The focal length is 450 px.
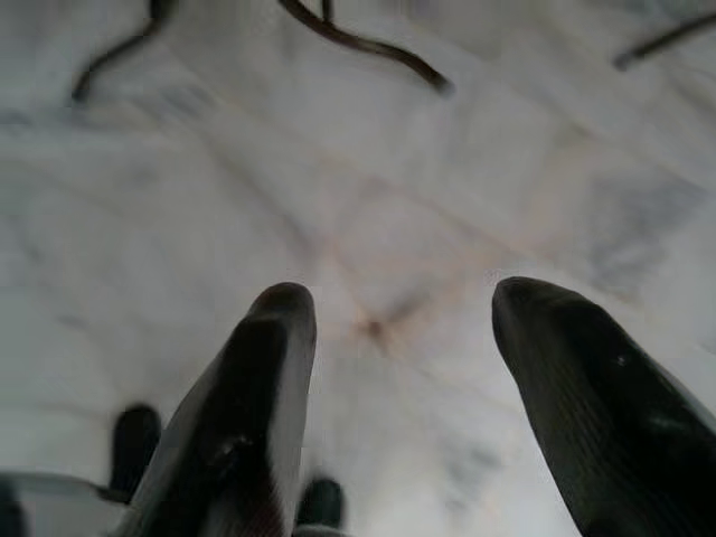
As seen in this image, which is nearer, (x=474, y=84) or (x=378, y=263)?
(x=378, y=263)

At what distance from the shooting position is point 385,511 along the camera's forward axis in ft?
1.971

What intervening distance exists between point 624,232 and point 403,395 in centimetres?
46.8

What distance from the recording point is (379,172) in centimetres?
77.2

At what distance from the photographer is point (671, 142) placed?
30.85 inches

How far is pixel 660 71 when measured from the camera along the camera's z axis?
806 mm

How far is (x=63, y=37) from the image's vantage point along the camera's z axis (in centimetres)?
83.4

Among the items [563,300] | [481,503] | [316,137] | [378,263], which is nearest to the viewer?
[563,300]

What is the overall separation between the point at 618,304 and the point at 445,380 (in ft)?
1.046

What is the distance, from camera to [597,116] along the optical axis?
2.591 ft

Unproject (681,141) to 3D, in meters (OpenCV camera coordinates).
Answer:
(0.565, -0.217, 0.784)

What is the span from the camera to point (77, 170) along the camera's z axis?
2.626 feet

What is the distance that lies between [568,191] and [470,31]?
340mm

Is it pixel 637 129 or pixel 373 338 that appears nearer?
pixel 373 338

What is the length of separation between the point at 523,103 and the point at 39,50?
0.885 metres

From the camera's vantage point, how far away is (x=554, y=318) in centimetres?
7.5

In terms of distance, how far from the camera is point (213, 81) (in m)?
0.811

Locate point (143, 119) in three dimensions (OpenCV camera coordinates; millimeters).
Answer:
(-382, -261, 803)

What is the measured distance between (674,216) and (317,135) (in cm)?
62.6

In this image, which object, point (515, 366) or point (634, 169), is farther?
point (634, 169)

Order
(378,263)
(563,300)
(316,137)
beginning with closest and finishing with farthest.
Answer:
(563,300) < (378,263) < (316,137)

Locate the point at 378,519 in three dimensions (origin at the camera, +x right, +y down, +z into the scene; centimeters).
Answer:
(2.8, 33.7, 59.8)

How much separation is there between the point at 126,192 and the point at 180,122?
0.510 feet
